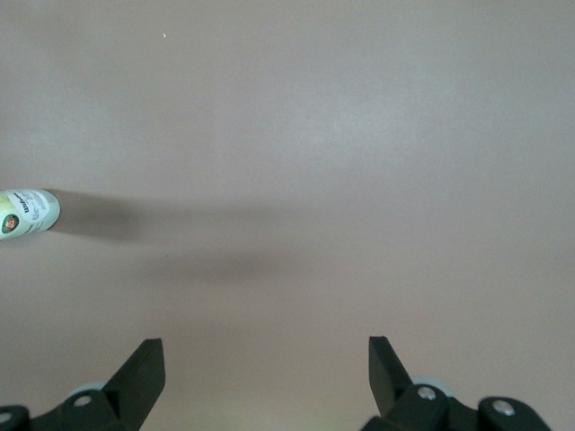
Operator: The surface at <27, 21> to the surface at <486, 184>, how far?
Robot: roughly 790 millimeters
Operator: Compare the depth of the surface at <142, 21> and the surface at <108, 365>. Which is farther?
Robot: the surface at <108, 365>
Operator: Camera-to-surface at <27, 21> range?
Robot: roughly 550 millimeters
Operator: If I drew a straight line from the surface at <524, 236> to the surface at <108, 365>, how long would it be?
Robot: roughly 784 millimeters
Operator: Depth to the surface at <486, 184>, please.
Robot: roughly 579 millimeters
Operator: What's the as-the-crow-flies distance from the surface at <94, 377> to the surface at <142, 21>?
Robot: roughly 636 millimeters
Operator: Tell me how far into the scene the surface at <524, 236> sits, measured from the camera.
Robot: roughly 592 millimeters
